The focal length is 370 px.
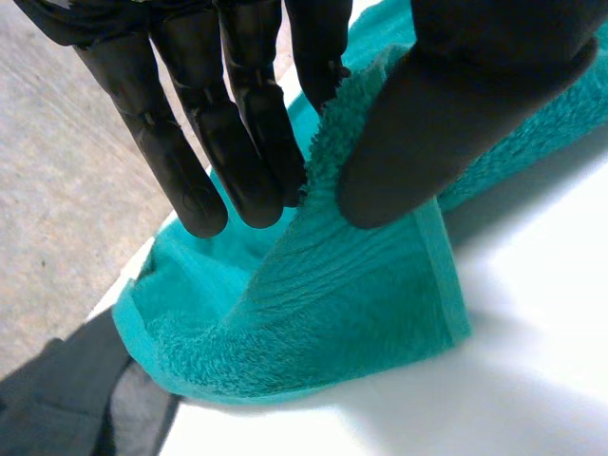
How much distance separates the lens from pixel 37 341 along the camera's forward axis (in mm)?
553

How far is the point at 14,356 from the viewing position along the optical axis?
53.7 centimetres

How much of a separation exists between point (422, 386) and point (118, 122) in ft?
2.076

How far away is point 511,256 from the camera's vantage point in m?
0.156

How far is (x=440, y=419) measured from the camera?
133mm

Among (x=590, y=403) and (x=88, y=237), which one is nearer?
(x=590, y=403)

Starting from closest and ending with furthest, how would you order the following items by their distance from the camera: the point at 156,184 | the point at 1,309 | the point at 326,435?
the point at 326,435
the point at 1,309
the point at 156,184

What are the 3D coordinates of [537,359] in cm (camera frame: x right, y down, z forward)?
(7.9, 4.4, 12.6)

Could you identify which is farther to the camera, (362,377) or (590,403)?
(362,377)

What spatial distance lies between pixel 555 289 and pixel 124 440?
25.2 cm

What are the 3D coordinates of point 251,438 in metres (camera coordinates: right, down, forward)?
(-0.027, 0.103, 0.185)

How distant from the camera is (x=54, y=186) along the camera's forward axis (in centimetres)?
56.1

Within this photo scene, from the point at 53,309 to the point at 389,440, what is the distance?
1.949 ft

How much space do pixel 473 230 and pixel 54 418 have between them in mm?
279

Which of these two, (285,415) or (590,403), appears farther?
(285,415)

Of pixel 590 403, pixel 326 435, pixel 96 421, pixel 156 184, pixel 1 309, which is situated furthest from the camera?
pixel 156 184

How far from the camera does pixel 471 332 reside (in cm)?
14.5

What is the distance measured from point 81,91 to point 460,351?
25.82 inches

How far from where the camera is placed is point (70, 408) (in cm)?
24.1

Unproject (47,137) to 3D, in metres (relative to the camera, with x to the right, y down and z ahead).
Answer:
(-0.387, -0.141, 0.555)

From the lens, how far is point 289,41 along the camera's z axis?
0.801 m

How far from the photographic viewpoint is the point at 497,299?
5.83 inches

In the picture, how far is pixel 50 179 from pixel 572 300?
2.134 ft
